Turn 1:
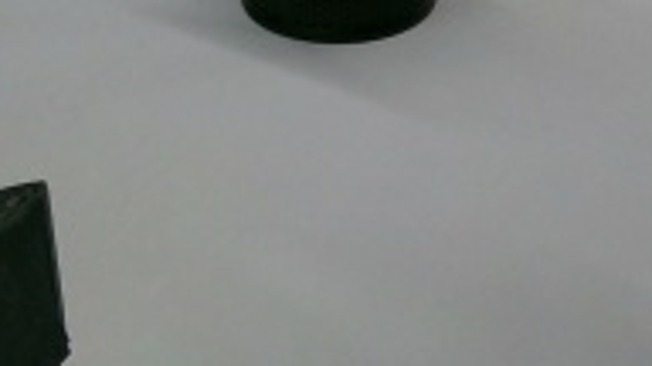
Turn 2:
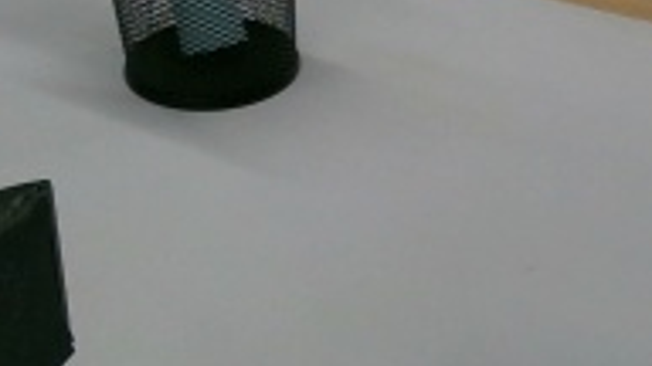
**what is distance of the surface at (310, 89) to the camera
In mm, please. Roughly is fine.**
about 337 millimeters

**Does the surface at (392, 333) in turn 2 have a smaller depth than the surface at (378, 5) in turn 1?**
yes

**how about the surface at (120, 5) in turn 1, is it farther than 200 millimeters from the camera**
yes

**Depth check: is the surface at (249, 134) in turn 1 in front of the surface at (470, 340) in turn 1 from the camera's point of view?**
no

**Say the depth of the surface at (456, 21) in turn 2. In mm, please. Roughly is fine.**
about 397 millimeters

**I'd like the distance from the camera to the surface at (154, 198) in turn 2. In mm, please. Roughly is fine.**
about 273 millimeters

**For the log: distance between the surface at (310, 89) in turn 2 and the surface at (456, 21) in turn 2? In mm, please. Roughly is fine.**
about 108 millimeters

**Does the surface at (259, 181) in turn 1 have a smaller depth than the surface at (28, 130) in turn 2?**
yes

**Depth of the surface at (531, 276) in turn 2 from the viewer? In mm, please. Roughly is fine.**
about 240 millimeters

